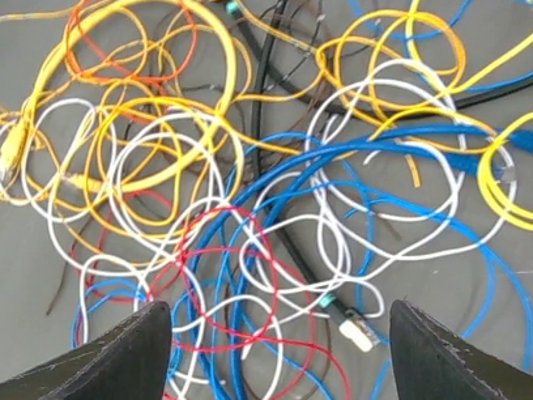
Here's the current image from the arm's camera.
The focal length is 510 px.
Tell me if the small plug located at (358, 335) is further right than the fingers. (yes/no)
yes

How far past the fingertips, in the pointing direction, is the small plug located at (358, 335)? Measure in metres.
0.082 metres

